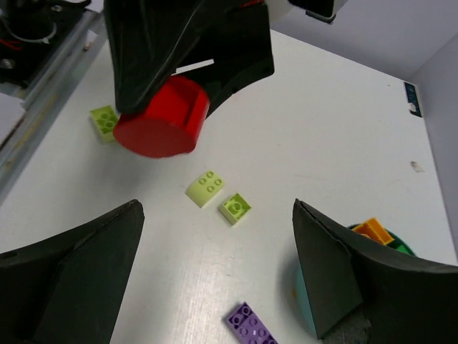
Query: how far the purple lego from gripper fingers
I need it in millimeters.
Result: About 244 mm.
